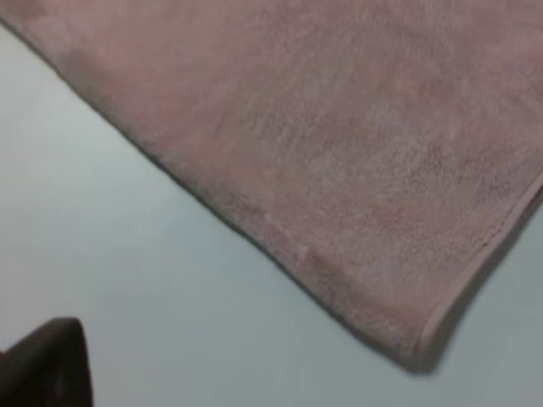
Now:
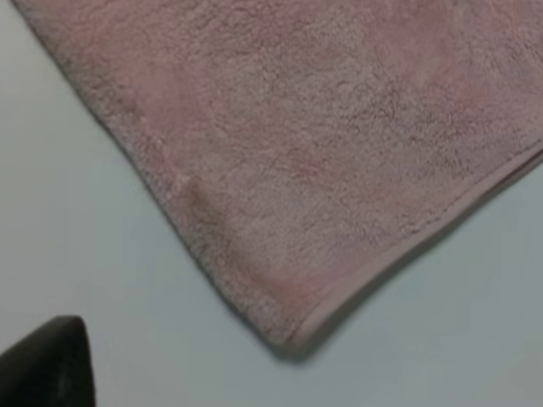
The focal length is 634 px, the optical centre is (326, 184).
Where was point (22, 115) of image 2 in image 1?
[183, 238]
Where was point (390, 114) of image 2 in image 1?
[437, 165]
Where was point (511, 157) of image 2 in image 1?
[539, 171]
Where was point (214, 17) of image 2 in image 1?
[295, 135]
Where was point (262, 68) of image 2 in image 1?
[337, 159]
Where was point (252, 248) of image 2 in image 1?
[367, 287]
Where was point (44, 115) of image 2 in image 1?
[197, 234]
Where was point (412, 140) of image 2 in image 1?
[461, 179]
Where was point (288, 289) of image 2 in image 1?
[404, 309]
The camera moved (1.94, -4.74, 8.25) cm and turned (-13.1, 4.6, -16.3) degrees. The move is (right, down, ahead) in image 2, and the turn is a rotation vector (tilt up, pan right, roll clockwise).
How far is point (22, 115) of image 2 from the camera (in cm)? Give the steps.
Same point in image 1: (183, 238)
Lens distortion: small
Without the rotation = (183, 238) rotated by (13.1, -4.6, 16.3) degrees = (138, 42)
Disparity in x = 138 - 22 = 116 px
Pixels from centre = 138 - 326 = -188 px
Depth = (focal length * move right - pixels from centre * move ahead) / disparity = (634 * 1.94 - (-188) * 8.25) / 116 = (1229.96 - (-1551)) / 116 = 2780.96 / 116 = 24.0 cm
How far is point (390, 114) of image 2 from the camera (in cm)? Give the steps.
Same point in image 1: (437, 165)
Lens distortion: small
Without the rotation = (437, 165) rotated by (13.1, -4.6, 16.3) degrees = (410, 45)
Disparity in y = 45 - 114 = -69 px
Pixels from centre = 45 - 184 = -139 px
Depth = (focal length * move down - pixels from centre * move ahead) / disparity = (634 * (-4.74) - (-139) * 8.25) / (-69) = (-3005.16 - (-1146.75)) / (-69) = -1858.41 / (-69) = 26.9 cm
